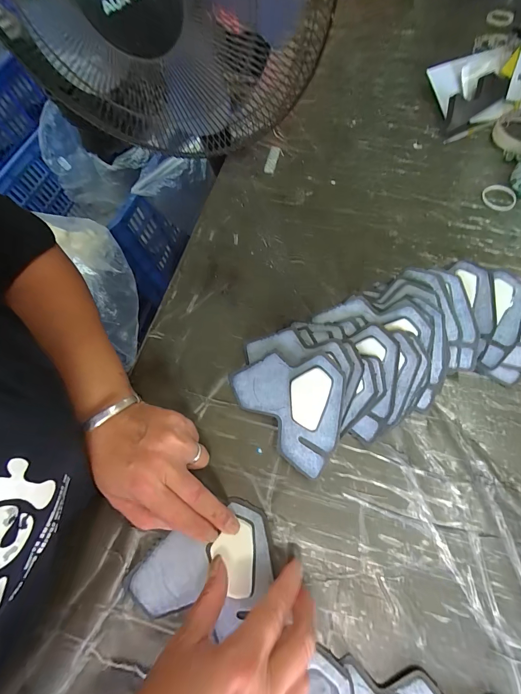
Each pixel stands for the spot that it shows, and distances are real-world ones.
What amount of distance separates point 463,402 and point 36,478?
35.9cm

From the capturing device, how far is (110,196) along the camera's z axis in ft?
2.919

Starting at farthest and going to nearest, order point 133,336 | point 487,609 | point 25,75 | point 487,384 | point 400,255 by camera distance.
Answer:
1. point 25,75
2. point 133,336
3. point 400,255
4. point 487,384
5. point 487,609

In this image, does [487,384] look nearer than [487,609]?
No

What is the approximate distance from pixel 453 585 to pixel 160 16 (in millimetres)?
553

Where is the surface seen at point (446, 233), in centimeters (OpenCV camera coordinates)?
(24.5, -15.1, 38.3)

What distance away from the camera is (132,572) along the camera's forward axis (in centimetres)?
28.7

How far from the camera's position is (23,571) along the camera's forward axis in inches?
8.38

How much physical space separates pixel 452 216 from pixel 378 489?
0.356 m

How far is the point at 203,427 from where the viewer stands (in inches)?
12.82

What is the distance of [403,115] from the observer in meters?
0.477

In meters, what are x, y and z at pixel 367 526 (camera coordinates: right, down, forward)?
(0.096, 0.157, 0.281)

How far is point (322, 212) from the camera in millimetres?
417

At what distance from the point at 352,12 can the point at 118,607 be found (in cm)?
95.3

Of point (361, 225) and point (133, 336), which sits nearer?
point (361, 225)

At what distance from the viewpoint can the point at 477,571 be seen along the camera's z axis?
256 millimetres

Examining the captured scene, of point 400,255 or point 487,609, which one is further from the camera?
point 400,255

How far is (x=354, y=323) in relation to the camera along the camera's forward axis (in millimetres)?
315

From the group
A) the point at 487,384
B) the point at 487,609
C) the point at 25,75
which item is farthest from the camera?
the point at 25,75

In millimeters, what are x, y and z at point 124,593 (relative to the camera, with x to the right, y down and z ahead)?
(-112, 205, 284)

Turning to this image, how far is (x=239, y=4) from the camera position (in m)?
0.316

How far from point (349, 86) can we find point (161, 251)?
23.85 inches

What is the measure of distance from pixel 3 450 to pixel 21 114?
1461mm
